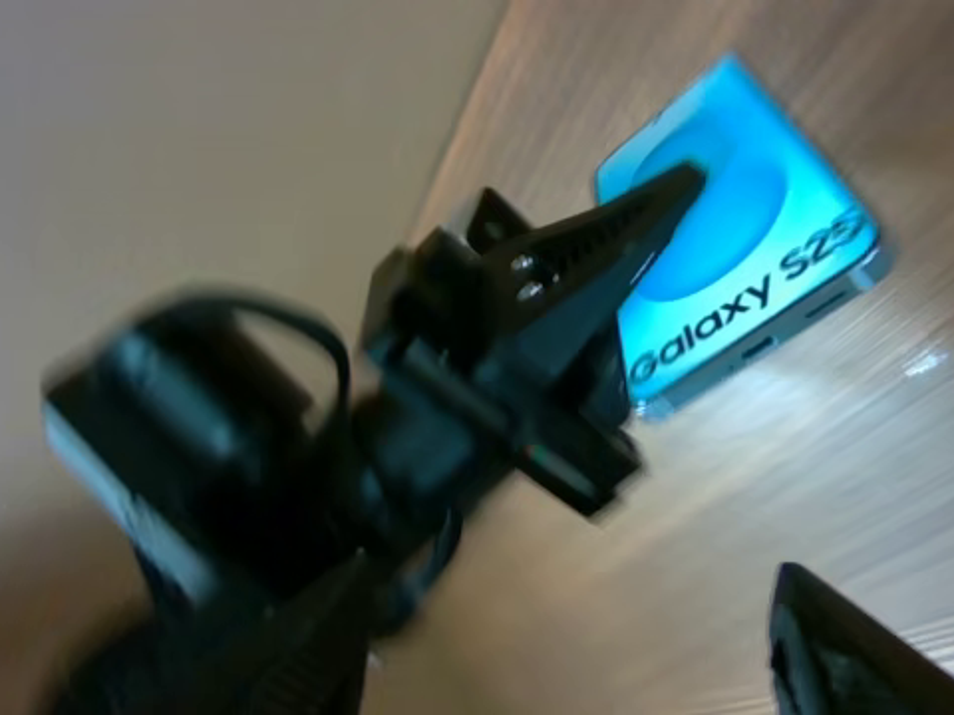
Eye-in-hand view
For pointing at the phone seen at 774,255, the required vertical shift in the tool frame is up.
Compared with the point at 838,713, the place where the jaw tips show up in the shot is higher.
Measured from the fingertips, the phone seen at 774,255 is 10.7 centimeters away.
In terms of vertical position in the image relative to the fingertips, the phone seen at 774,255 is further up.
